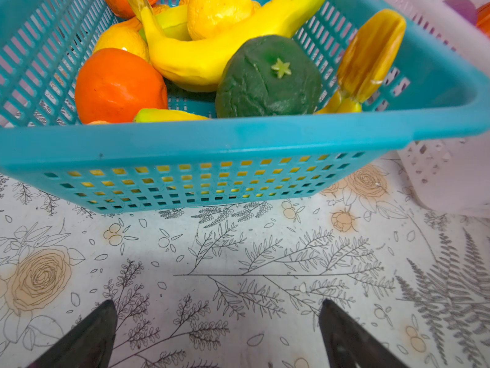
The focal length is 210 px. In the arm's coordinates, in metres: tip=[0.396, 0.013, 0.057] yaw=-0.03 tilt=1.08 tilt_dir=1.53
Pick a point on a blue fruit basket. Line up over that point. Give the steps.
Blue fruit basket: at (11, 49)
Going straight down, the gripper lands at: (216, 323)
Error right in the image ~ -0.128 m
Error up in the image ~ 0.131 m
Image right, in the arm's axes = (cos(yaw), sin(yaw)) = (cos(-0.03), sin(-0.03)) = (1.000, -0.030)
Image up, in the arm's axes = (-sin(yaw), cos(yaw)) = (0.030, 1.000)
Move = error right * image right + error up * image up = -0.128 * (1.000, -0.030) + 0.131 * (0.030, 1.000) = (-0.124, 0.135) m
Target = tip + move = (0.396, 0.013) + (-0.124, 0.135) = (0.272, 0.148) m
Length of the move = sqrt((-0.124)**2 + 0.135**2) = 0.183 m
Lined up already (within 0.02 m)? 0.183 >= 0.02, so no
